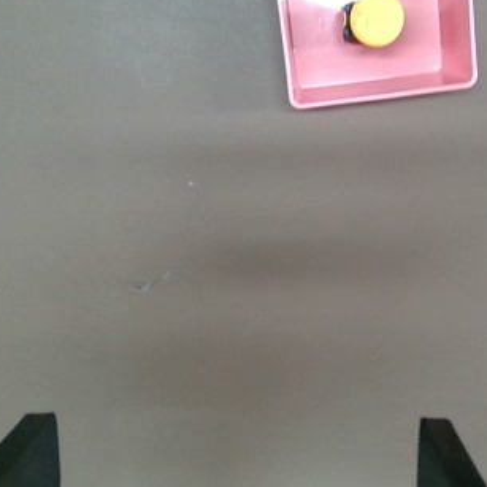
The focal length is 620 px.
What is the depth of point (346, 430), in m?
0.621
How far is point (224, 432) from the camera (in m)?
0.620
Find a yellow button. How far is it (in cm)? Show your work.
Pixel: (378, 13)
Edge pixels: (348, 19), (403, 19)
Span in the image = 403 - 348 = 55 px
True span: about 4.0 cm
Depth = focal length * true span / span in the image = 620 * 4.0 / 55 = 45.1 cm
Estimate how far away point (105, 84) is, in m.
0.534
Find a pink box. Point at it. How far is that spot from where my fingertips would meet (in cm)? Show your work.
Where the fingertips would meet: at (244, 433), depth: about 16.4 cm
Pink box: at (332, 72), depth: about 53.2 cm
Ahead = object depth - fingertip depth = 53.2 - 16.4 = 36.8 cm
Right of the fingertips: about 5.2 cm
Down from the fingertips: about -17.9 cm
Total distance = sqrt(ahead^2 + right^2 + down^2) = sqrt(36.8^2 + 5.2^2 + (-17.9)^2) = 41.3 cm
